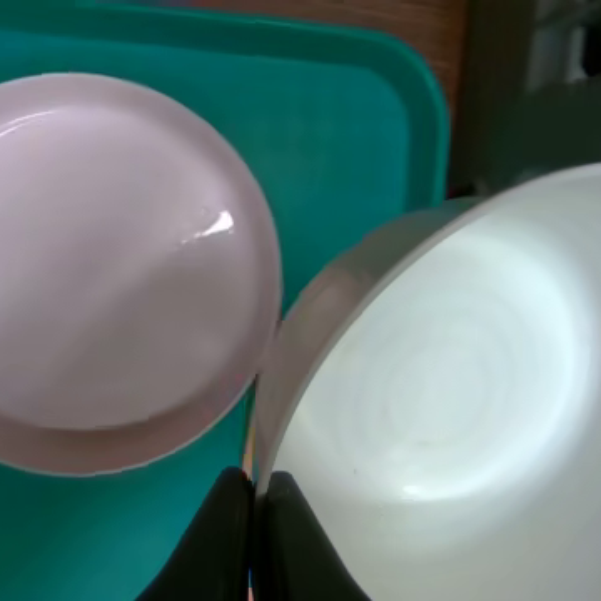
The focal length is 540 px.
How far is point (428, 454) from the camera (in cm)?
14.2
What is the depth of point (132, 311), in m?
0.271
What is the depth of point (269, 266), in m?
0.266
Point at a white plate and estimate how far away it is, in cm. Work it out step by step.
Position in the image: (72, 269)
Edge pixels: (57, 76), (85, 472)
Span in the image = √((85 - 57)² + (472 - 76)²) = 397 px
Real span ≈ 18.4 cm
Distance from the camera = focal length × real span / span in the image = 540 × 18.4 / 397 = 25.0 cm
